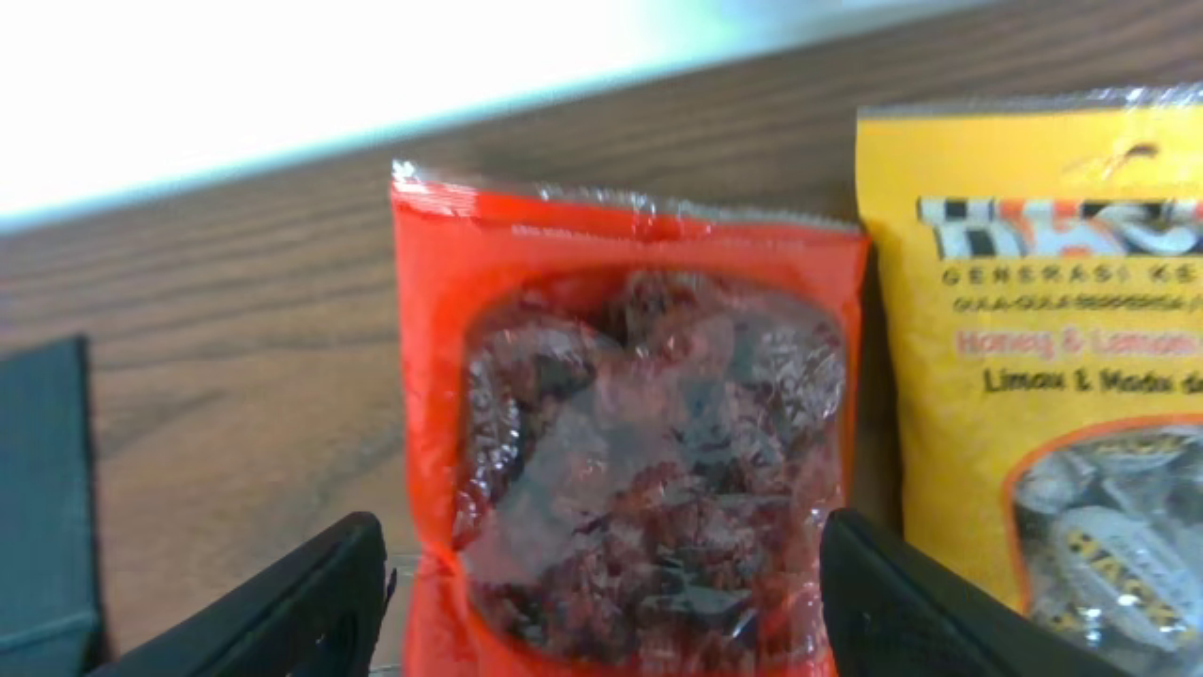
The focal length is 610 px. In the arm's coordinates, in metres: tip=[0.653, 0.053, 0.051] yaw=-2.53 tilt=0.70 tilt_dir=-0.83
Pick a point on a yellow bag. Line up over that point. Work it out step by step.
Yellow bag: pixel (1029, 196)
Going straight down, the gripper lands at: (606, 550)
Error right in the picture: about 0.094 m
Error up in the picture: about 0.076 m
Picture right, in the arm's axes = (cos(yaw), sin(yaw)) = (cos(-2.53), sin(-2.53)) = (-0.819, -0.574)
Picture up, in the arm's axes = (-sin(yaw), cos(yaw)) = (0.574, -0.819)
Move = error right * picture right + error up * picture up = 0.094 * (-0.819, -0.574) + 0.076 * (0.574, -0.819) = (-0.033, -0.116) m
Target = tip + move = (0.653, 0.053) + (-0.033, -0.116) = (0.620, -0.063) m
Length of the move = sqrt((-0.033)^2 + (-0.116)^2) = 0.121 m
Lined up to begin with (within 0.02 m)? 0.121 >= 0.02, so no
